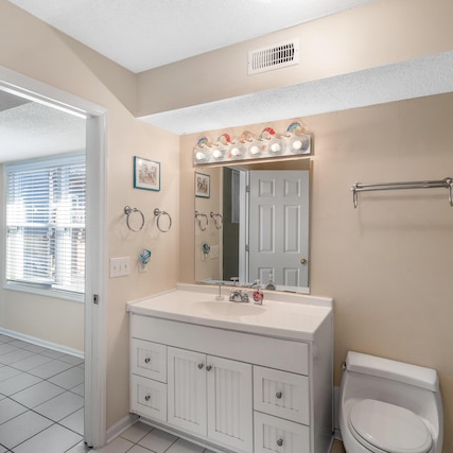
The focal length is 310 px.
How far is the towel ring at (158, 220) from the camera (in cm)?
242.6
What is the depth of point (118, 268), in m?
2.055
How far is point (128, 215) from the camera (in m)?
2.135
